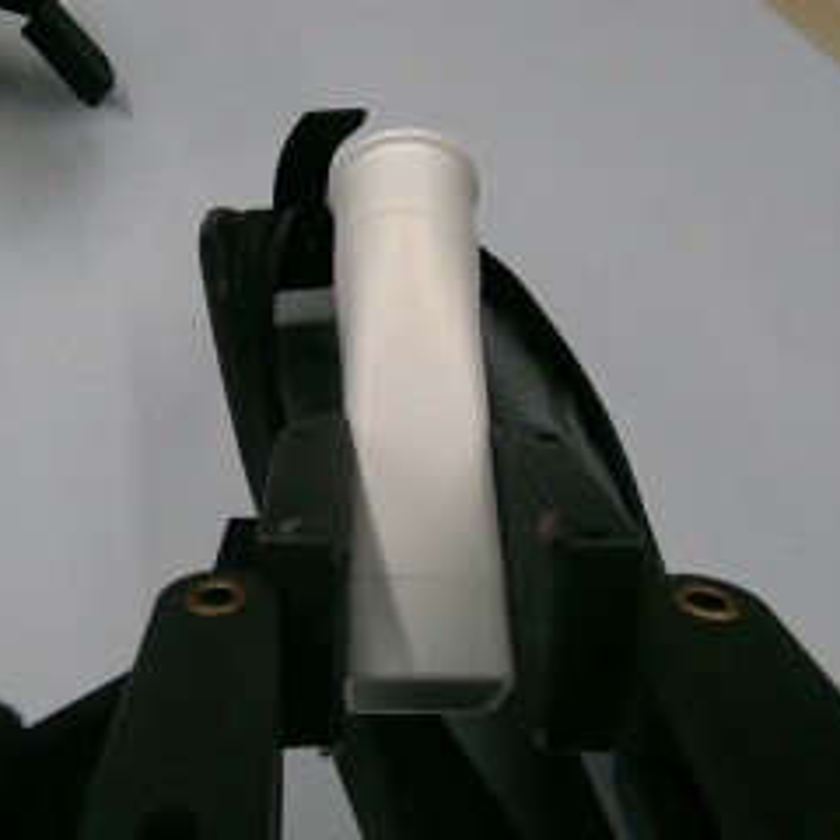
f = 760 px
- true width of the white translucent square-ended stick: 1.8 centimeters
- the white translucent square-ended stick range from camera: 8.7 centimeters
